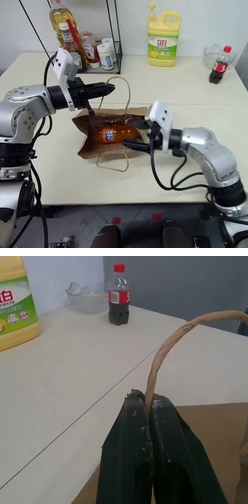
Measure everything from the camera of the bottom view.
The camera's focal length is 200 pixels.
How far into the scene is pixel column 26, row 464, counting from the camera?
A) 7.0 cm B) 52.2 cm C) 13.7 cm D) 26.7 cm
D

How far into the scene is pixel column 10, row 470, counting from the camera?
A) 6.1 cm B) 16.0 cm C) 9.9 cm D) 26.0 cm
D

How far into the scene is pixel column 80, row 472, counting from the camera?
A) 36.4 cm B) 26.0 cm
B

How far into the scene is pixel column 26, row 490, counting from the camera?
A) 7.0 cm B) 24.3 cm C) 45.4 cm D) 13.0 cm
B

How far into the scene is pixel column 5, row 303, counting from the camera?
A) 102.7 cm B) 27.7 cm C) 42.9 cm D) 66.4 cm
C

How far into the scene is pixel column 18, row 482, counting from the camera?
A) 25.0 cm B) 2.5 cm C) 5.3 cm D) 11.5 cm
A

